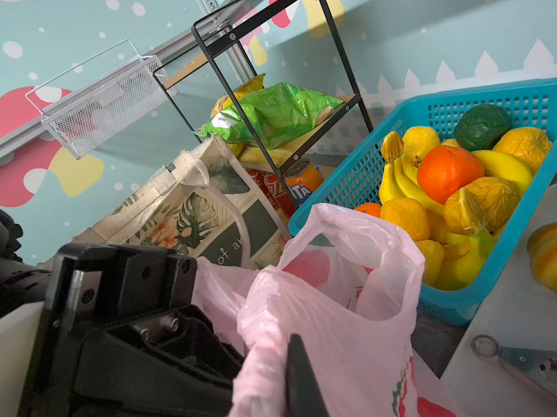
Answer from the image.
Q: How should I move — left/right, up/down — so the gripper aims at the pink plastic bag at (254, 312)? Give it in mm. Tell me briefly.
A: Shift 9 millimetres to the left and 11 millimetres up.
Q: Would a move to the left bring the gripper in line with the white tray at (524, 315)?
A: no
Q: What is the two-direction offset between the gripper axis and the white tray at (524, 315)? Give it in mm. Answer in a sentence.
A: The gripper should go 242 millimetres to the right and 136 millimetres down.
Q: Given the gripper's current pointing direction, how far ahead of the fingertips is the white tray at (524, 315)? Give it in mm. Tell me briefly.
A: 134 millimetres forward.
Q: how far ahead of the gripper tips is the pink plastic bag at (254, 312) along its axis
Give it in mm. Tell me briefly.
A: I'd say 8 millimetres.
